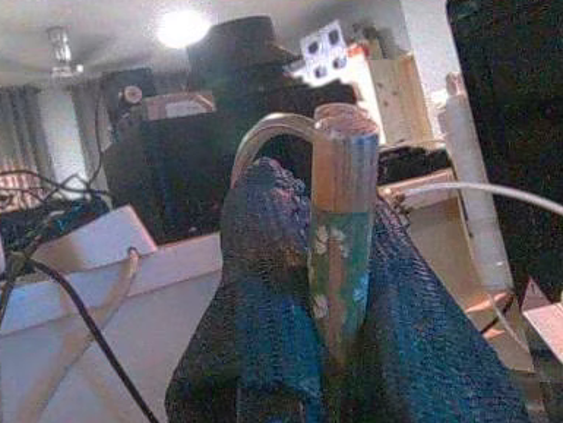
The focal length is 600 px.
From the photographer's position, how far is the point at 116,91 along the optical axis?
82.4 cm

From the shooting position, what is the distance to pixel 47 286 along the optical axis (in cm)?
51.3

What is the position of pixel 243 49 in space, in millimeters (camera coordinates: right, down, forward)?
(-52, -219, 798)

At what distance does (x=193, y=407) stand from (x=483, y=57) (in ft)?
2.235

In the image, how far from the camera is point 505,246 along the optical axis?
2.353 ft

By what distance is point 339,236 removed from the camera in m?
0.066

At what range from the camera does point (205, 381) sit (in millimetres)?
62

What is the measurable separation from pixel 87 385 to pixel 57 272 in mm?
113

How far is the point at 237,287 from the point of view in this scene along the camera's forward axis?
0.070 m

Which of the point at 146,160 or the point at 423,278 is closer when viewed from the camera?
the point at 423,278

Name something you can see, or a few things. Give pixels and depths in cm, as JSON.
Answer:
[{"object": "wooden utensil handle", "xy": [341, 275], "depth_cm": 6.7}]

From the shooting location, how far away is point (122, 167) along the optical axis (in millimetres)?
777

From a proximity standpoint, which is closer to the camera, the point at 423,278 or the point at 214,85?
the point at 423,278

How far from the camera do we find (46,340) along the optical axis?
1.738ft

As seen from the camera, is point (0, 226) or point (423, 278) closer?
point (423, 278)

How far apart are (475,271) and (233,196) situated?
31.03 inches

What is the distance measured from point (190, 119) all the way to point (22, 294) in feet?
1.038

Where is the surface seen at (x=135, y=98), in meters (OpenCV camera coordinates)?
(-0.205, -0.157, 0.820)
